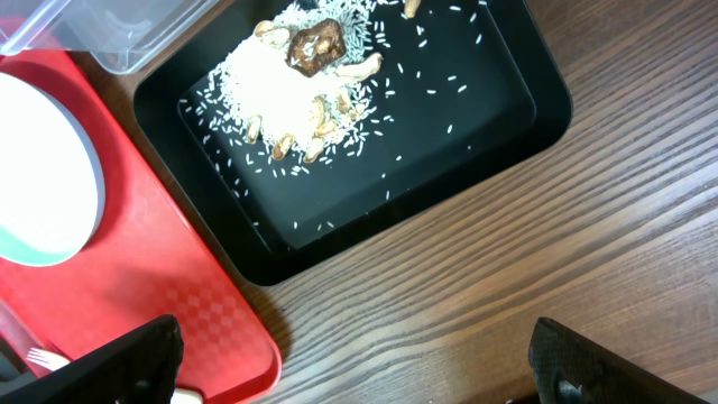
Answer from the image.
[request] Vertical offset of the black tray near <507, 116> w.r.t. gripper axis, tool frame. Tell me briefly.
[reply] The black tray near <507, 116> is 0.7 inches up.
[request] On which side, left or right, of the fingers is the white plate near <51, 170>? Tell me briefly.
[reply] My answer: left.
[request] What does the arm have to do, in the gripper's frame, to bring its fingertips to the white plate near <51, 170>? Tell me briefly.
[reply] Shift 11.6 inches left, 1.8 inches down and 10.0 inches forward.
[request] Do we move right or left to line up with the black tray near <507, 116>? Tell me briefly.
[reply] Right!
